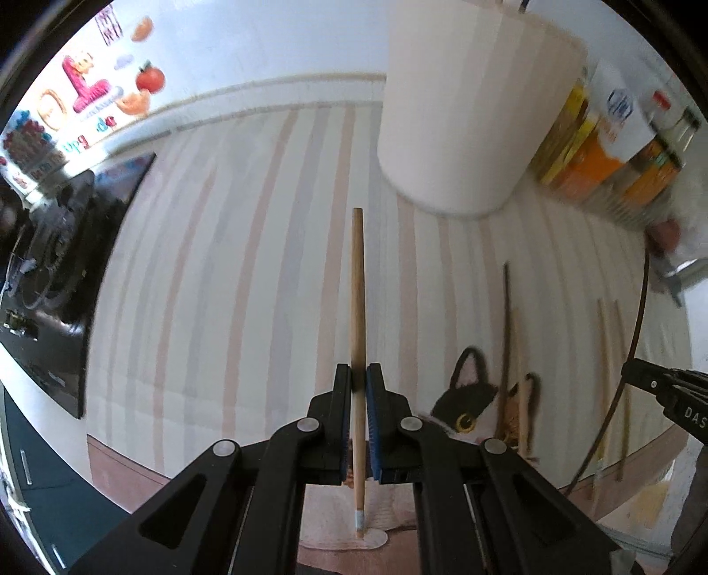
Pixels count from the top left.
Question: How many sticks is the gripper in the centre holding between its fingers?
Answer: One

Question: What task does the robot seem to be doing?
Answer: Picking up or moving thin sticks

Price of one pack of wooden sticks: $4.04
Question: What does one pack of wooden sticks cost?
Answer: One pack of wooden sticks costs $4.04.

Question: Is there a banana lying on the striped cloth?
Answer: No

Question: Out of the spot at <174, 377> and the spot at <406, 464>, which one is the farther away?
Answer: The spot at <174, 377>

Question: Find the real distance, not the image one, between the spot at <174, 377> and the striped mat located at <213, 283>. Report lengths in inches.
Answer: 3.8 inches

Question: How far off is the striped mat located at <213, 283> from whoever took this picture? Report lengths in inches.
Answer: 9.0 inches

